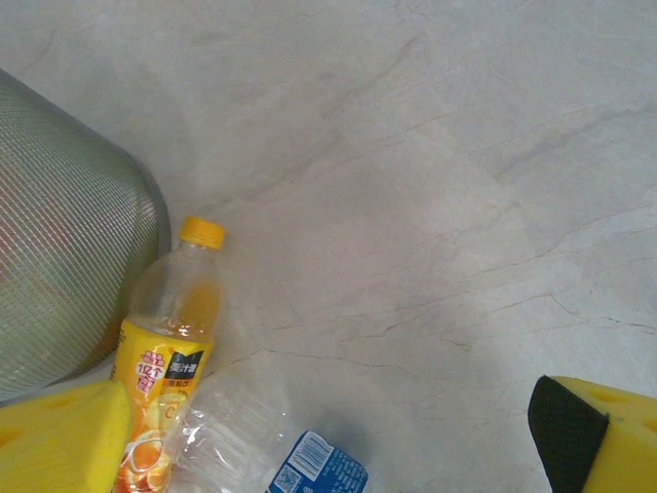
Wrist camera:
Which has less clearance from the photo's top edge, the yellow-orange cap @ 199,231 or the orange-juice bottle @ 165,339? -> the yellow-orange cap
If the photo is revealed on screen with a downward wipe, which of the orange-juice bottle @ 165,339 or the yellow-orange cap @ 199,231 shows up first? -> the yellow-orange cap
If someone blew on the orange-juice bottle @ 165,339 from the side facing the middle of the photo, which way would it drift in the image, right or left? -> left
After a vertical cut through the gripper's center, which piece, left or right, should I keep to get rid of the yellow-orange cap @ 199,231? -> right
